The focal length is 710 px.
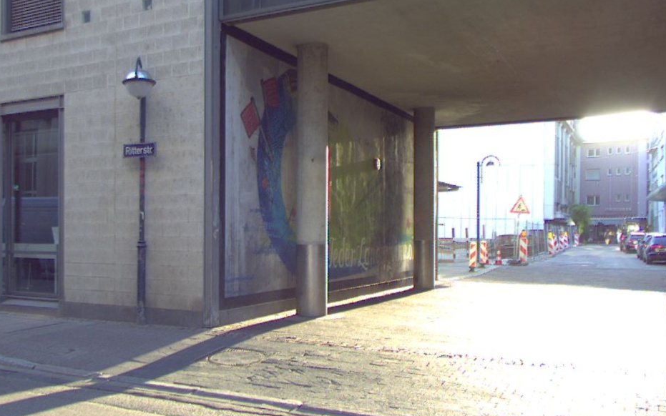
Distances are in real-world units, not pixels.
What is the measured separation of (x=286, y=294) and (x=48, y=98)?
16.3 feet

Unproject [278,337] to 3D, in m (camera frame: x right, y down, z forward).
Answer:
(-0.70, 1.58, 8.96)

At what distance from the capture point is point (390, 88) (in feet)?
51.5

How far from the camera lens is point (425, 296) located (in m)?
15.0

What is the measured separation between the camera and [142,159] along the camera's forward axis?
10025 millimetres

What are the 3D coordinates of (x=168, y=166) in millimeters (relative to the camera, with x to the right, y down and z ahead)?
(-2372, -583, 10025)

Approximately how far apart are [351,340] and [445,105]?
10.3m

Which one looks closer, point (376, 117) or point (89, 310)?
point (89, 310)

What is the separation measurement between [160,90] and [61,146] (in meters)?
2.09

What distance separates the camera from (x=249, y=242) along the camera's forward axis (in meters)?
10.7

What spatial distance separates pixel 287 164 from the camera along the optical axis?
11920 millimetres

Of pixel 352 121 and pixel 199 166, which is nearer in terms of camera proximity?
pixel 199 166

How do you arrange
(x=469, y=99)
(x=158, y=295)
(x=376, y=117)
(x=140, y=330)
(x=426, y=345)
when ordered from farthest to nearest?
(x=469, y=99) > (x=376, y=117) > (x=158, y=295) > (x=140, y=330) > (x=426, y=345)

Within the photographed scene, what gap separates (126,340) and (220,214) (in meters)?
2.18

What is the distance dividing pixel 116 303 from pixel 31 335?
1.75m

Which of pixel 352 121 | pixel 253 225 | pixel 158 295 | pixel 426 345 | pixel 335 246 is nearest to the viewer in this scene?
pixel 426 345

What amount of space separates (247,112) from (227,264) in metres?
2.26

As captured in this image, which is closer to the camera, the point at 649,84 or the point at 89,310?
the point at 89,310

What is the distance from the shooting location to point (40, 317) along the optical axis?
10.1 m

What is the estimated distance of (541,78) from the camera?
15180 millimetres

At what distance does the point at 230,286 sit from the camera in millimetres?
10152

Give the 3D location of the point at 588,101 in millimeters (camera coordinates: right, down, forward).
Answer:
(5848, -2389, 17996)

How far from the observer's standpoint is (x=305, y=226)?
11.4 m
